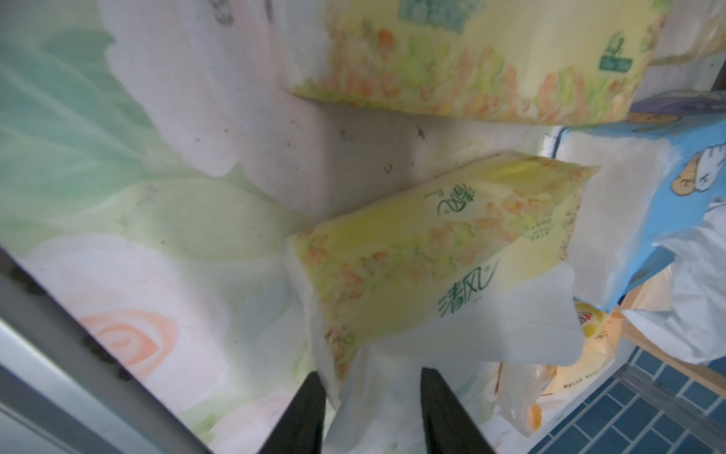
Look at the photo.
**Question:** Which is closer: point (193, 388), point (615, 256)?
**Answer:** point (193, 388)

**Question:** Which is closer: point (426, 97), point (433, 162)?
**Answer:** point (426, 97)

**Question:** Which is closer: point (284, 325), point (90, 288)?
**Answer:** point (90, 288)

